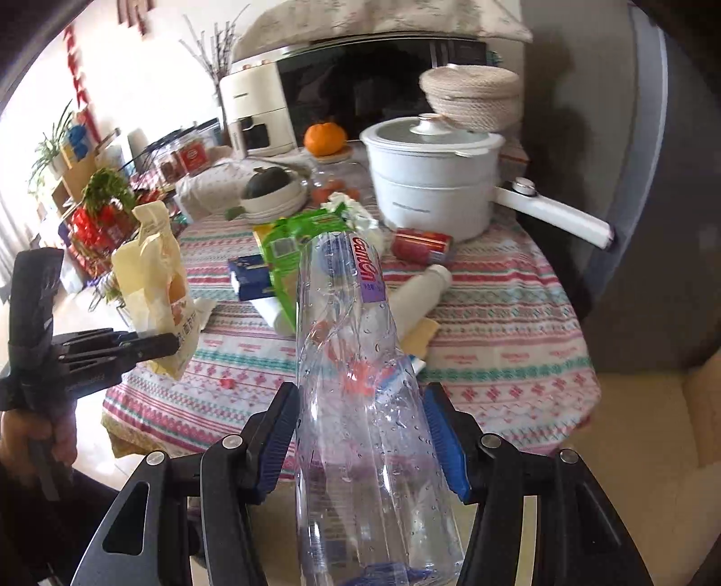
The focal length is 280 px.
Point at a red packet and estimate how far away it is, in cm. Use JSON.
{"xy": [421, 245], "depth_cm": 38.7}
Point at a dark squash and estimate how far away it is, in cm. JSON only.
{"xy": [270, 189], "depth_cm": 53.2}
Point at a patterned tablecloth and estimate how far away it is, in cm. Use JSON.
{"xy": [504, 310], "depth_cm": 34.1}
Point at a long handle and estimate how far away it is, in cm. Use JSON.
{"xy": [565, 215], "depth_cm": 30.8}
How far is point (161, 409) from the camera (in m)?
0.308
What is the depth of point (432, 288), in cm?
34.3
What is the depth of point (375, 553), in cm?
6.6
